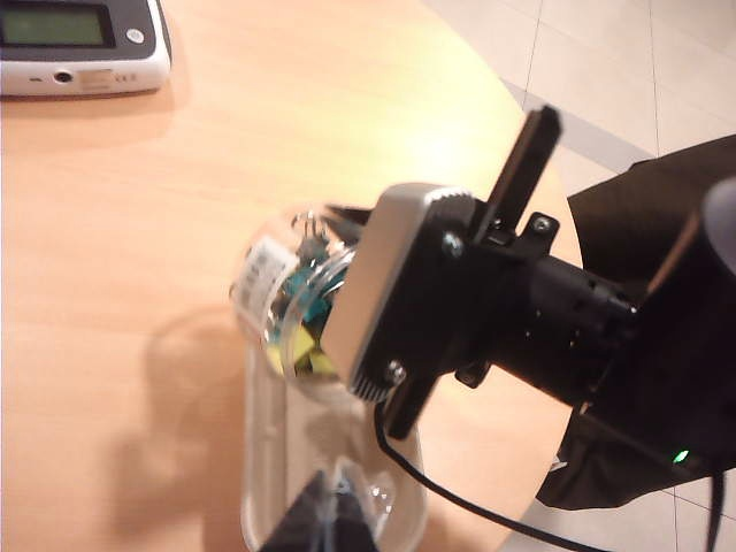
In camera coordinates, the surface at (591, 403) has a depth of 21.4 centimeters.
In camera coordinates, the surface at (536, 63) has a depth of 209.5 centimeters.
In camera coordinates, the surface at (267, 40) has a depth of 54.6 centimeters.
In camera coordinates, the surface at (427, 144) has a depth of 55.7 centimeters.
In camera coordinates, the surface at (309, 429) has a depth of 37.5 centimeters.
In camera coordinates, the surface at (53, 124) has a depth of 42.1 centimeters.
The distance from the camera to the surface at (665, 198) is 74.6 centimeters.
